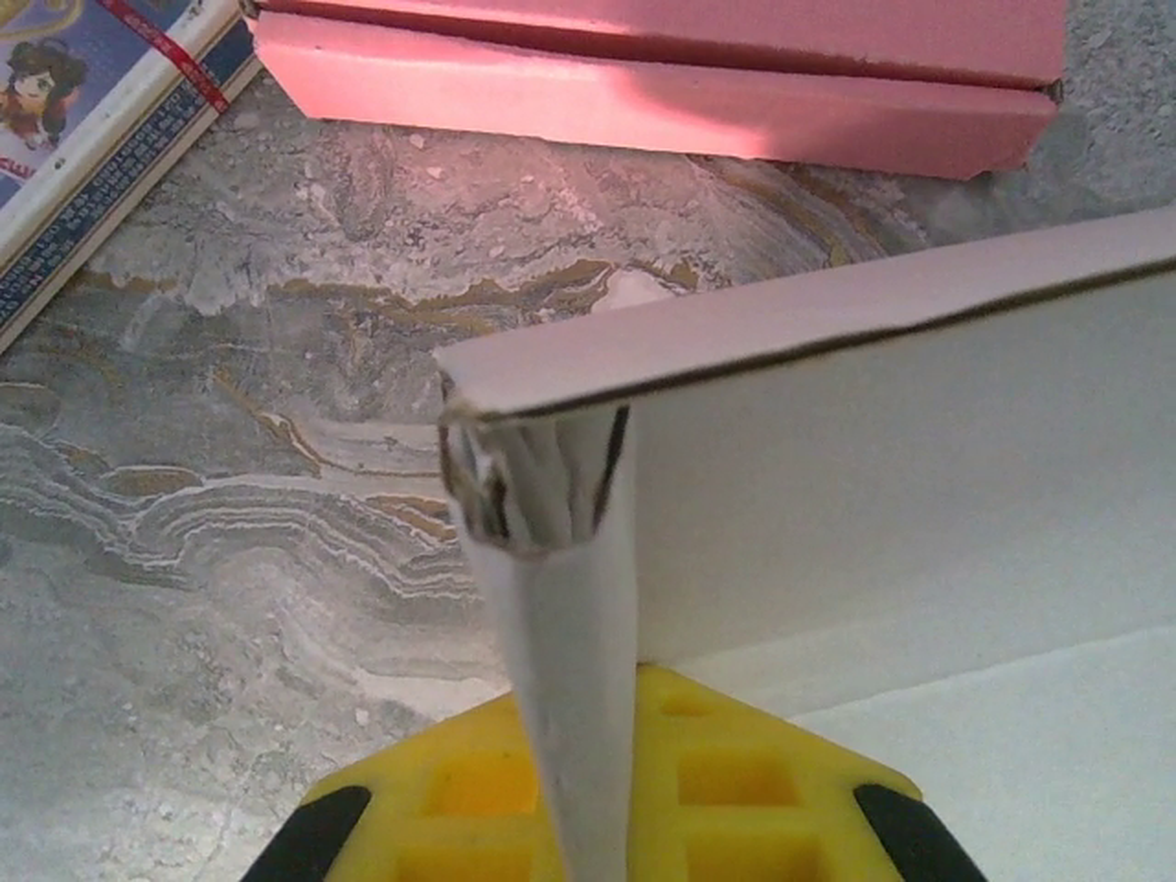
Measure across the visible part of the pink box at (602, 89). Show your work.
Actual size: about 12.7 cm
Opposite edges: (285, 89), (1053, 89)
Apparent size = 1053 - 285 = 768 px
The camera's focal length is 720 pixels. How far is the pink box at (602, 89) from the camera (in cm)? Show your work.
Distance = focal length * actual size / apparent size = 720 * 12.7 / 768 = 11.9 cm
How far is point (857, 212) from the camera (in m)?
0.14
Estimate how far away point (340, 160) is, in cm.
13.5
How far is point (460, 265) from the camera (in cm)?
13.6
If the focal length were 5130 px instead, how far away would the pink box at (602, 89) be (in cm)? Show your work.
Distance = focal length * actual size / apparent size = 5130 * 12.7 / 768 = 84.8 cm
